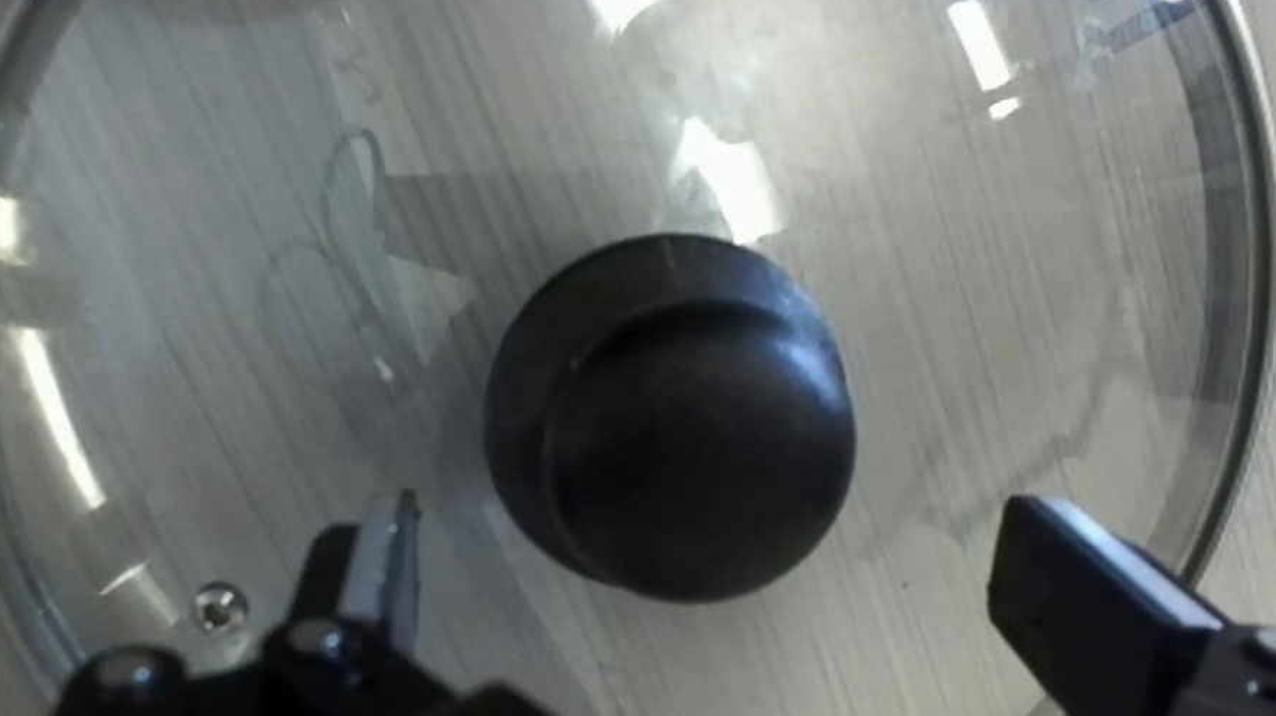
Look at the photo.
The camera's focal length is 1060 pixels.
<question>Approaching the dark knob at (669, 409) to sweep it over to the lid at (362, 107): come at it from the left or right, in camera terms?
Options: left | right</question>
<answer>right</answer>
<question>In the picture, if the dark knob at (669, 409) slid a little to the left, would the sideways gap between the dark knob at (669, 409) and the lid at (362, 107) widen?
Options: no | yes</question>
<answer>no</answer>
